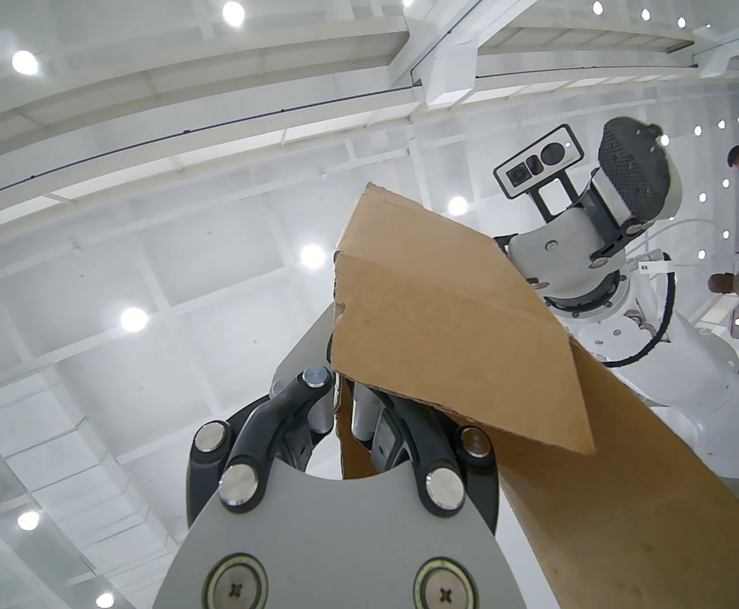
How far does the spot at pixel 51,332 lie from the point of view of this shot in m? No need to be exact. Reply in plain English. Somewhere near 3.1 meters.
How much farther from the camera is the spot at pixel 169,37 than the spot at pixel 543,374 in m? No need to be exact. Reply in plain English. It's 2.5 meters farther away.
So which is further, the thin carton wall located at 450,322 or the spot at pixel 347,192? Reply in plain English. The spot at pixel 347,192 is the more distant one.
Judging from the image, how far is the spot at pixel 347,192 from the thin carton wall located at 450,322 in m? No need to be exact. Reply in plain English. My estimate is 3.9 meters.
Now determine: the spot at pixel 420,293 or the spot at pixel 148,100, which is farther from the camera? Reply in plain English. That would be the spot at pixel 148,100.
